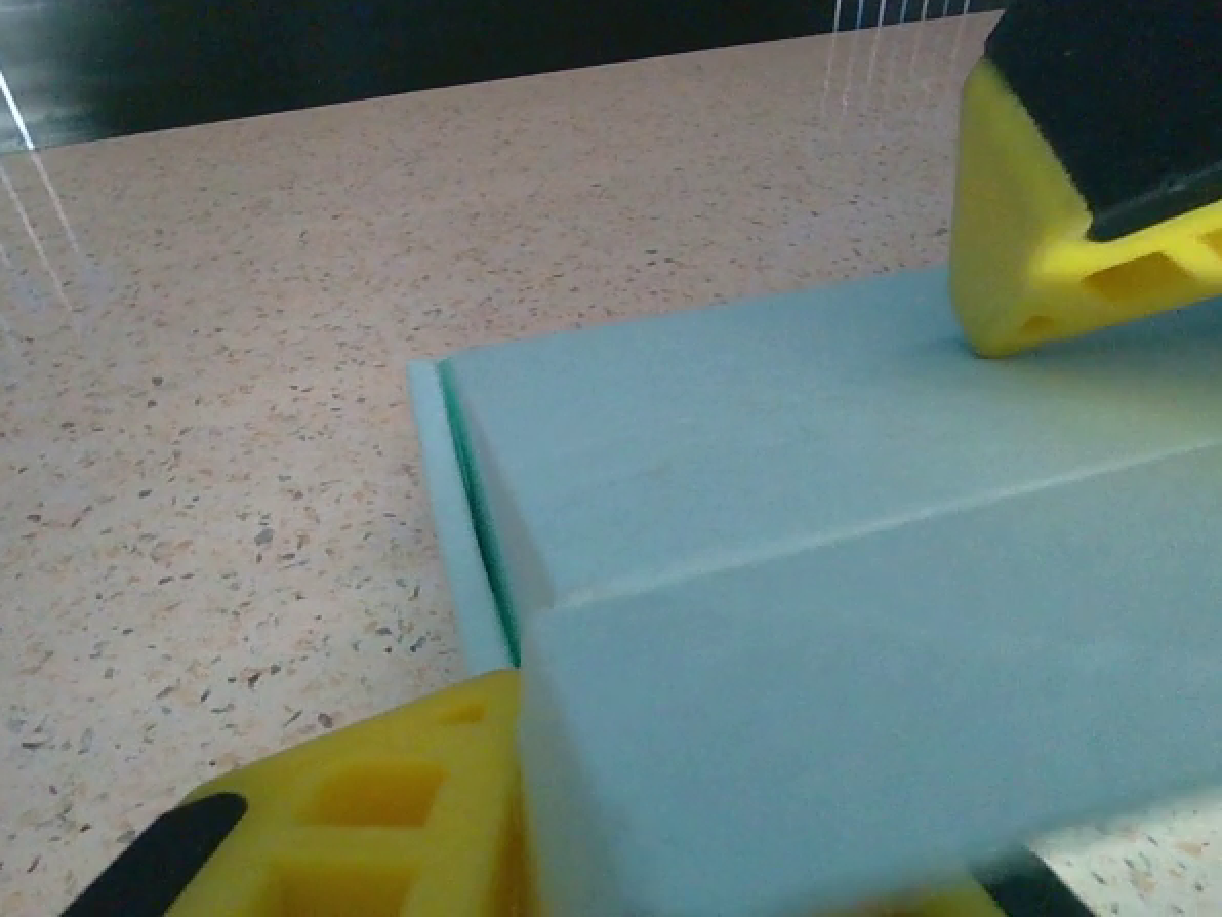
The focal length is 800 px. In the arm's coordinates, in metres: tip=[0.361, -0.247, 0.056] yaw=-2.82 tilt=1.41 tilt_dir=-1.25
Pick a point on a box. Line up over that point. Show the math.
Box: at (796, 548)
Where the gripper would land: (580, 716)
Offset right in the picture ≈ 0.022 m
Offset up in the picture ≈ 0.001 m
Picture right, in the arm's axes = (cos(yaw), sin(yaw)) = (cos(-2.82), sin(-2.82)) = (-0.949, -0.316)
Picture up, in the arm's axes = (-sin(yaw), cos(yaw)) = (0.316, -0.949)
Move = offset right · picture right + offset up · picture up = 0.022 · (-0.949, -0.316) + 0.001 · (0.316, -0.949) = (-0.021, -0.008) m
Goal = tip + move = (0.361, -0.247) + (-0.021, -0.008) = (0.340, -0.255) m
Length of the move = √((-0.021)² + (-0.008)²) = 0.022 m
Lined up before moving (within 0.02 m)? 0.022 ≥ 0.02, so no
